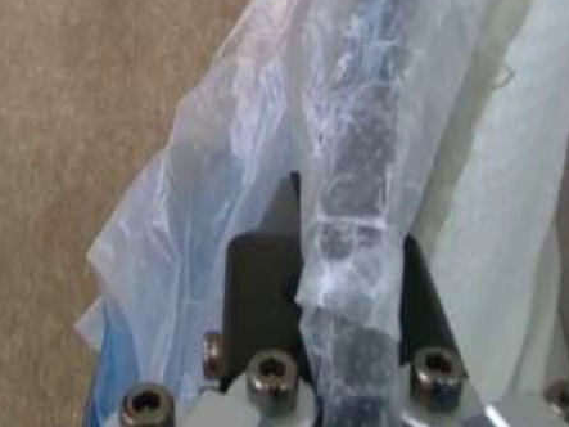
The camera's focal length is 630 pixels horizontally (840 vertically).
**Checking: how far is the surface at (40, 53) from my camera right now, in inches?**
Approximately 19.2 in.

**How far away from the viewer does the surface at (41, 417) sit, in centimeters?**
Its depth is about 38.9 cm.

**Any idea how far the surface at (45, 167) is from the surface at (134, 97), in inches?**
Around 3.1 in, point to point.

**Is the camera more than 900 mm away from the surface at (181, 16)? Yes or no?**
no

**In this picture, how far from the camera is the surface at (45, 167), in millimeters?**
That's 453 mm.

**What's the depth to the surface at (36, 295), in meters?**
I'd estimate 0.417 m.

